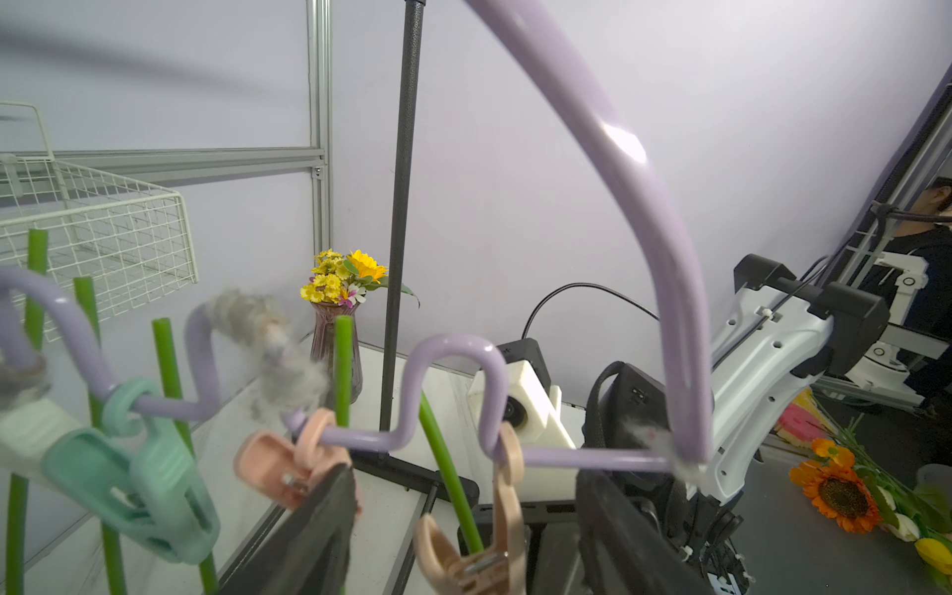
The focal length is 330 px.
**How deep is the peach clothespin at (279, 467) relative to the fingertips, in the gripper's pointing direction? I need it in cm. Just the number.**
0.6

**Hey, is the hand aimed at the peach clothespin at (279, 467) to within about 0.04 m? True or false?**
false

